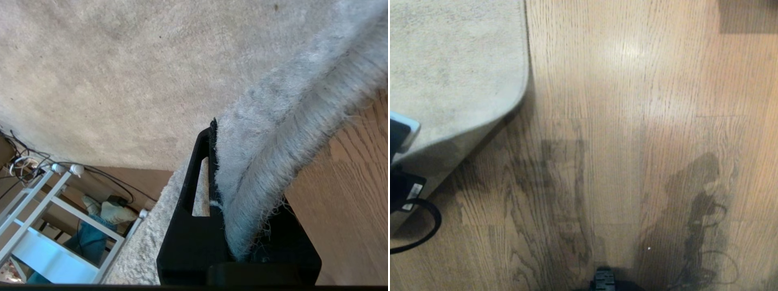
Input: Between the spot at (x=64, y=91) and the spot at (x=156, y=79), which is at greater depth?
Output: I'd go with the spot at (x=64, y=91).
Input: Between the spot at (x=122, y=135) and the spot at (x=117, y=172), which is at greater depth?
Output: I'd go with the spot at (x=117, y=172).
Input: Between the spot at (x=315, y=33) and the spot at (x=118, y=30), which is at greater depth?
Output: I'd go with the spot at (x=118, y=30).
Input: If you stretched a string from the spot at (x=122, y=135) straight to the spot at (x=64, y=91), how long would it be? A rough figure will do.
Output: ~0.15m
